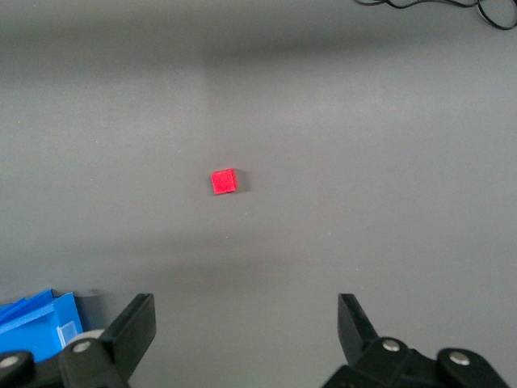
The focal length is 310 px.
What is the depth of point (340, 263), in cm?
58.6
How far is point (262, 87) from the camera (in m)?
0.548
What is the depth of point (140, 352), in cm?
13.7
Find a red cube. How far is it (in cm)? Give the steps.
Pixel: (224, 181)
Opposite edges: (212, 184), (236, 179)
Size in pixels = sqrt((236 - 212)^2 + (184 - 179)^2) = 25 px
Physical size: about 4.6 cm
Depth = focal length * physical size / size in pixels = 310 * 4.6 / 25 = 57.0 cm
